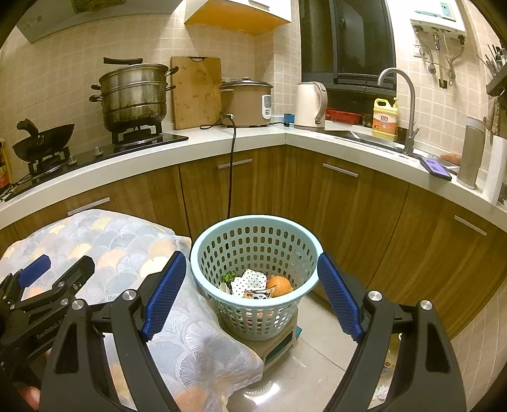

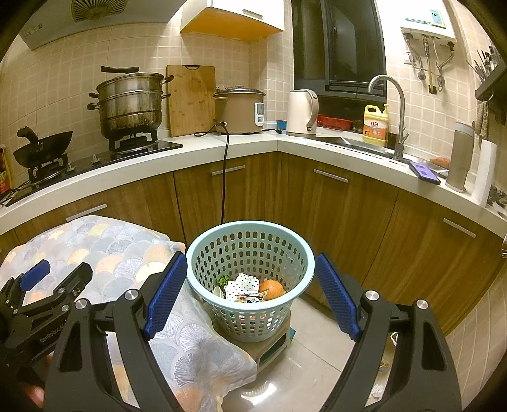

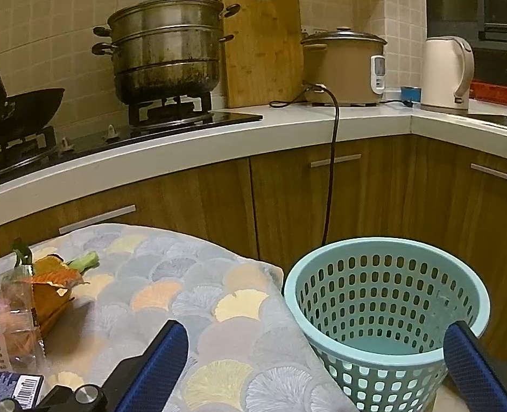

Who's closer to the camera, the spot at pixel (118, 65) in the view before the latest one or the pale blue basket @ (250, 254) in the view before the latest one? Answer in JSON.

{"estimate": "pale blue basket @ (250, 254) in the view before the latest one"}

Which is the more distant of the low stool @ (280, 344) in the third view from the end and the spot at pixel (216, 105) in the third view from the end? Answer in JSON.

{"estimate": "spot at pixel (216, 105) in the third view from the end"}

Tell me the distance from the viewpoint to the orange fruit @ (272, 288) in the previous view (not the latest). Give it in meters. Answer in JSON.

{"estimate_m": 0.477}

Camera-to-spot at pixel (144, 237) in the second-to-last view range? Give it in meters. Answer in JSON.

{"estimate_m": 0.344}

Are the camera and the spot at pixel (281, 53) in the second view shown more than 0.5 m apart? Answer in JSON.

{"estimate": true}

